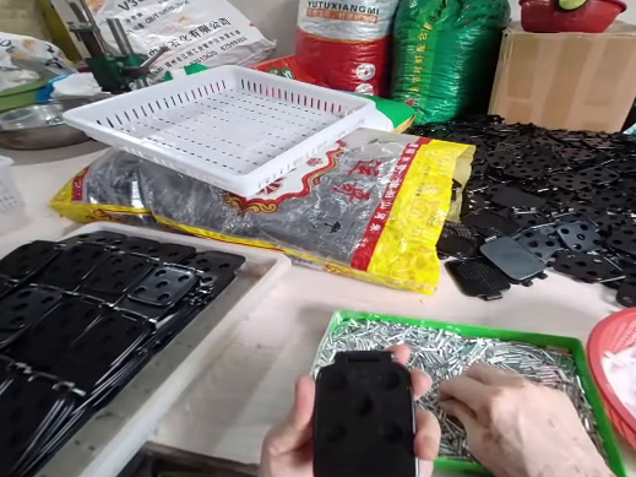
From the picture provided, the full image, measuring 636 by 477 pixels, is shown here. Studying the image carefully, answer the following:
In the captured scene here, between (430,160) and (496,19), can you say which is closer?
(430,160)

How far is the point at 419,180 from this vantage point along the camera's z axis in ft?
1.68

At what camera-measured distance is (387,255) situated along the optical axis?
46.5 cm

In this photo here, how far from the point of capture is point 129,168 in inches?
23.77

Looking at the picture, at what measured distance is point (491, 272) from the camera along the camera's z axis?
1.646 ft

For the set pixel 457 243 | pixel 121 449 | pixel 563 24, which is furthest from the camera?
pixel 563 24

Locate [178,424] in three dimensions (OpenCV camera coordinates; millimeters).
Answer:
(-121, 216, 403)

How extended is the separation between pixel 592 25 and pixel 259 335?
0.99 metres

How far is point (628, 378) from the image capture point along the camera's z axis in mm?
357

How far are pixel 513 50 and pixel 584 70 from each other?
0.17 meters

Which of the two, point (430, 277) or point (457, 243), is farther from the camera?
point (457, 243)

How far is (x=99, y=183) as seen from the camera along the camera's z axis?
0.62 meters

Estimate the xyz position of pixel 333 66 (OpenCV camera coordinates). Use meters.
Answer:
(0.043, -0.657, 1.038)

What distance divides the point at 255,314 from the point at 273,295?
0.04m

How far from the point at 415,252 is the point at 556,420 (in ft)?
0.78

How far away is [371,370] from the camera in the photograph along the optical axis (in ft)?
0.84

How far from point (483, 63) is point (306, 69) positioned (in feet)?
1.63

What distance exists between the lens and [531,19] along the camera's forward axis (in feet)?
2.41

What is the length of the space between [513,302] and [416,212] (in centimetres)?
18.4

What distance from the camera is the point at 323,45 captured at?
1.01 meters

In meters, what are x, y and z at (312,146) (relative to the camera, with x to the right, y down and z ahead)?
(-0.008, -0.181, 0.558)

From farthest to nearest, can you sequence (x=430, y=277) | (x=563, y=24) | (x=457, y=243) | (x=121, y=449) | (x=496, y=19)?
1. (x=496, y=19)
2. (x=563, y=24)
3. (x=457, y=243)
4. (x=430, y=277)
5. (x=121, y=449)
